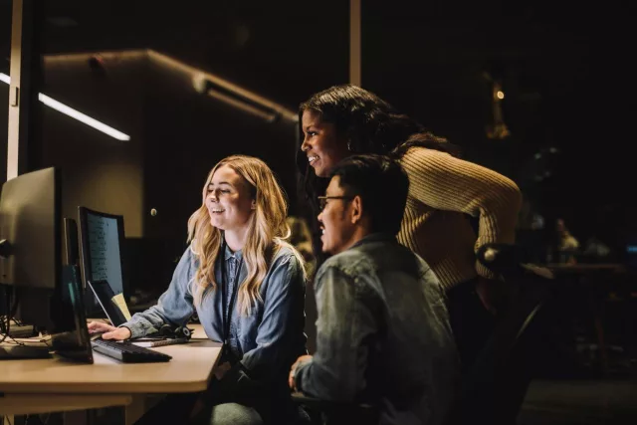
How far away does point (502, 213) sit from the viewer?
1734 mm

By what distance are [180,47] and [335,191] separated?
8.98ft

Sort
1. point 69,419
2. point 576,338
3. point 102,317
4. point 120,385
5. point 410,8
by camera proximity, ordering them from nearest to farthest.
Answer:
point 120,385
point 69,419
point 102,317
point 410,8
point 576,338

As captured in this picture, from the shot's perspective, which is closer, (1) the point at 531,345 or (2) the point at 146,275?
(1) the point at 531,345

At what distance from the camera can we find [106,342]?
6.93 ft

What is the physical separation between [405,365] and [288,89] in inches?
109

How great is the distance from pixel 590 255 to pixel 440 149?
330 centimetres

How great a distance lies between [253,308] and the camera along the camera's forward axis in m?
2.33

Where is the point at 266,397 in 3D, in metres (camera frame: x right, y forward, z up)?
(-0.17, 2.18, -0.59)

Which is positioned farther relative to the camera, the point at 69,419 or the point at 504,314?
the point at 69,419

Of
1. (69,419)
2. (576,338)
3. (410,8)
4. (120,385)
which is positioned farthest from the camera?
(576,338)

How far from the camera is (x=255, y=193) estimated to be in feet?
8.28

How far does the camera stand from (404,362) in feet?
4.69

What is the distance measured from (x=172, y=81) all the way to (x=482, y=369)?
316cm

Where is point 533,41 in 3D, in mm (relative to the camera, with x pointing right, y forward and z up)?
(1343, 4258, 1067)

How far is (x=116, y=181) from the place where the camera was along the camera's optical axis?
4035mm

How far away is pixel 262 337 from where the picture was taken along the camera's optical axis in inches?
87.5

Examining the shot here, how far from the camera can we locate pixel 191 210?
3.96 meters

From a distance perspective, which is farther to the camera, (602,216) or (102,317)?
(602,216)

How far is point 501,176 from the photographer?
5.82 feet

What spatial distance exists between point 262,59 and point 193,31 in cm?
44

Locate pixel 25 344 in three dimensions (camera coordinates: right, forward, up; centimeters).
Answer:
(-95, 222, -43)

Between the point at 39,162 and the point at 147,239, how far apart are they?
114 centimetres
